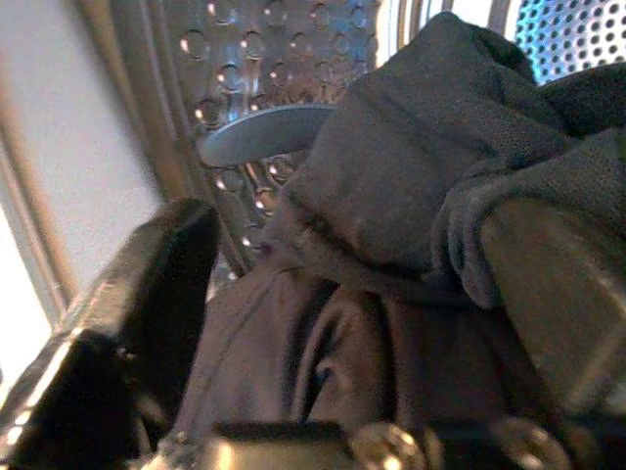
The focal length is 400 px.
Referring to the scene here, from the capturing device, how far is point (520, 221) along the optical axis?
78mm

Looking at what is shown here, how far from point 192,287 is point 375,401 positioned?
0.06 meters

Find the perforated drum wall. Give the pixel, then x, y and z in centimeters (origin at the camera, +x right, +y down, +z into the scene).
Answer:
[245,49], at (-5.8, -15.3, 33.4)

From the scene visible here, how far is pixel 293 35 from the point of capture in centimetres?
37.5

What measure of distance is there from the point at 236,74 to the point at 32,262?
219 millimetres

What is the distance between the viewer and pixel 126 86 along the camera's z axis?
0.24 metres

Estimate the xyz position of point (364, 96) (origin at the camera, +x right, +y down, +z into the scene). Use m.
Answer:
(0.017, -0.045, 0.134)

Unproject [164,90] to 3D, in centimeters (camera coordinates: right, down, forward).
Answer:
(-10.4, -9.8, 27.5)

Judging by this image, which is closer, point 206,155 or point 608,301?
point 608,301

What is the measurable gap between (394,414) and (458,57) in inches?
4.01

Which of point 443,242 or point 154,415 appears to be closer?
point 154,415

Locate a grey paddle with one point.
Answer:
[258,133]

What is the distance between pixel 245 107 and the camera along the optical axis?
0.34 metres

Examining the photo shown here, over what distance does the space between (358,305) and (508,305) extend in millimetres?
47

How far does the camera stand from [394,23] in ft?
1.49

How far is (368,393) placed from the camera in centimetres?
10.3

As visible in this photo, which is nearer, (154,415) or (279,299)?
(154,415)

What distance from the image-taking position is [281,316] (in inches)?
5.18

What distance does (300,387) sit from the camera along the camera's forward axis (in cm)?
11.2
